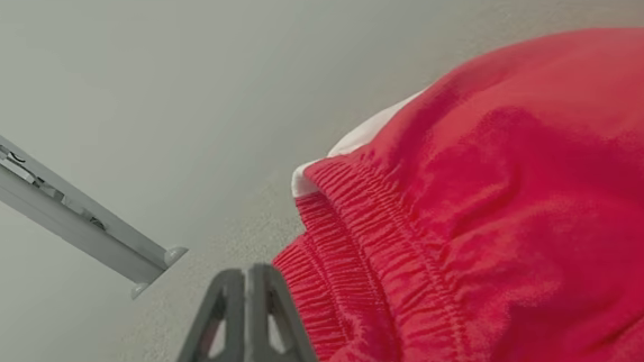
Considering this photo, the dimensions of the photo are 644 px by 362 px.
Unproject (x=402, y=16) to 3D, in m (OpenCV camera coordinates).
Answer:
(0.088, -0.185, 0.645)

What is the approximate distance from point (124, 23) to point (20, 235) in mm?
310

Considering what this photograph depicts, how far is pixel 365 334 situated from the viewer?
0.163m

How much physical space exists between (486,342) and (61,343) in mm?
779

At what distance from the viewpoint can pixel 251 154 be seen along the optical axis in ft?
2.281

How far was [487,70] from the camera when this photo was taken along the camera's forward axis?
21.3cm

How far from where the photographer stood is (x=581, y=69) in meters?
0.186

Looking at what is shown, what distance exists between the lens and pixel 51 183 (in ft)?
2.032

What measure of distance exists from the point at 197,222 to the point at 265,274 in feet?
2.135

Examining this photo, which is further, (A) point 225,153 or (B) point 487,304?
(A) point 225,153

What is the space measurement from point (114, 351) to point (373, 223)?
0.314m

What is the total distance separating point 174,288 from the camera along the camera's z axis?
411mm

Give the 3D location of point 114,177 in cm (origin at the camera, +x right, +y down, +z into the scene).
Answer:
(-26.2, -0.4, 66.3)

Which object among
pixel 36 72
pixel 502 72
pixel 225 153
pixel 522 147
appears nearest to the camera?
pixel 522 147

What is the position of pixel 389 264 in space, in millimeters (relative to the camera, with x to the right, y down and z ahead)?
(19, 25, 169)

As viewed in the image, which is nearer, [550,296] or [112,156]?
[550,296]

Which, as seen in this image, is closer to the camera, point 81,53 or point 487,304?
point 487,304

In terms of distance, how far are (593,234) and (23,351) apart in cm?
82.6

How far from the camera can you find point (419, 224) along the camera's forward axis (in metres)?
0.181

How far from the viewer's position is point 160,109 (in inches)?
25.03

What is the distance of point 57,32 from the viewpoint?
548mm

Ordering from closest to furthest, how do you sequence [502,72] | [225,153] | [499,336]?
[499,336], [502,72], [225,153]

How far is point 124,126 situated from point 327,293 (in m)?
0.506
